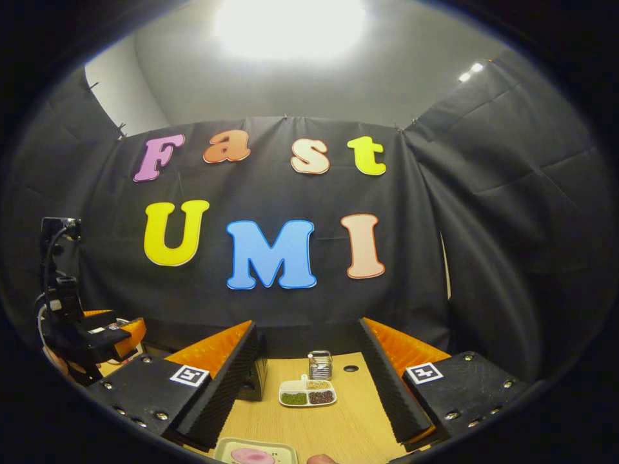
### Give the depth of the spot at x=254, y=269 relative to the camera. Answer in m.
Depth: 0.726 m.

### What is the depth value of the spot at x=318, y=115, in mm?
About 1900 mm from the camera.

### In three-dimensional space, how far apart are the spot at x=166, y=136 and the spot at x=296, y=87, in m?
Approximately 1.393 m.

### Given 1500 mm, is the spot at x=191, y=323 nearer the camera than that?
Yes.

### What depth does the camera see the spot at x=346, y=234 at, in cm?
The camera is 80.0 cm from the spot at x=346, y=234.

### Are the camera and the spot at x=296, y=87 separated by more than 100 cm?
Yes.

